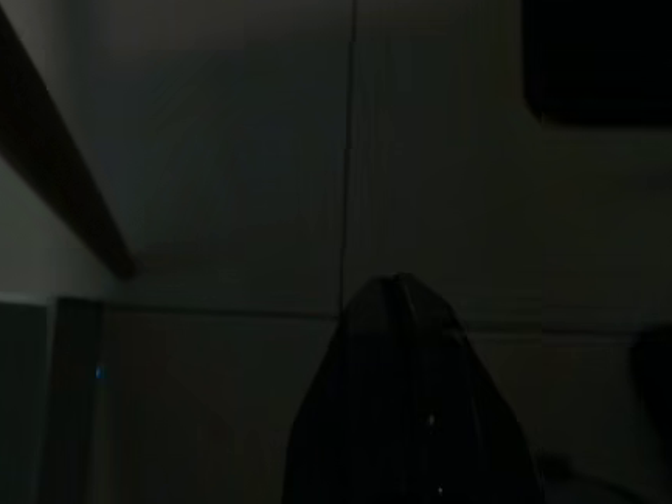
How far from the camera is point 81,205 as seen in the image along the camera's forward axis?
483mm

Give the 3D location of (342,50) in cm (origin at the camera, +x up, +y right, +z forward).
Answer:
(23.0, 0.7, 69.7)

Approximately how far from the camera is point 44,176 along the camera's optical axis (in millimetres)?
417

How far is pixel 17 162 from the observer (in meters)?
0.392

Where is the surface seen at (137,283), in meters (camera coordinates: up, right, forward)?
(-0.033, -0.213, 0.672)

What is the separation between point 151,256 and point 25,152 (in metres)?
0.301

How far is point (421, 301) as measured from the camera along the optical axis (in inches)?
3.57

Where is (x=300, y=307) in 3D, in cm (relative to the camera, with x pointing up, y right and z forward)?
(-5.9, -3.8, 67.0)

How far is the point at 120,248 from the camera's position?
24.07 inches

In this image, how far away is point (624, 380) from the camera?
65.0cm

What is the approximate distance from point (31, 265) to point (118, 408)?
182 mm

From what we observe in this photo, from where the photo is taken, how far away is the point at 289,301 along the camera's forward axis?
0.671 meters

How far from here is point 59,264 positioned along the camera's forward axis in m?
0.678

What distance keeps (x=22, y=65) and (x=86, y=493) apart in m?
0.488

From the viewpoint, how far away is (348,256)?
2.214 feet
